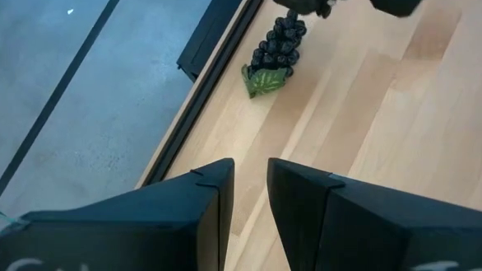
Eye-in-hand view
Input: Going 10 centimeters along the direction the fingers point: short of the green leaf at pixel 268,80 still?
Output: Yes.
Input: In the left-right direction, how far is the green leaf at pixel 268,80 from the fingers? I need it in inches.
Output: right 1.9
